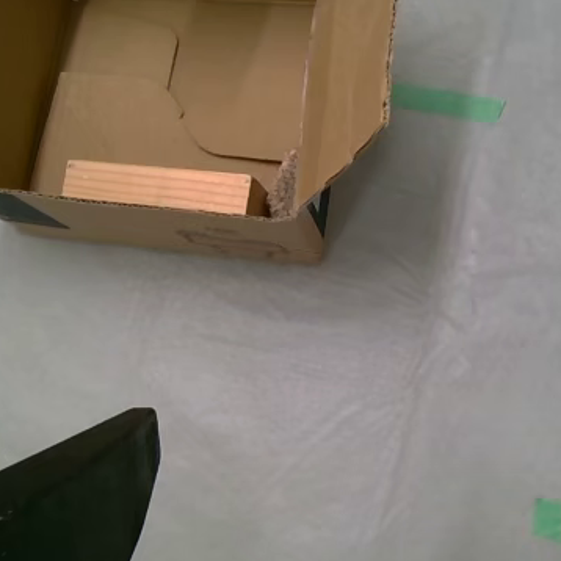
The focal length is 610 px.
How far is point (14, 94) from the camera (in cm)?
39.9
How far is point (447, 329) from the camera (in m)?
0.373
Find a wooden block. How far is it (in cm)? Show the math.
Location: (90, 180)
Opposite edges: (65, 179), (265, 197)
Apparent size = sqrt((265 - 65)^2 + (197 - 179)^2) = 201 px
Real size ≈ 12.0 cm
Depth = focal length * real size / apparent size = 610 * 12.0 / 201 = 36.4 cm
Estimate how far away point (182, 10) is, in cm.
42.7
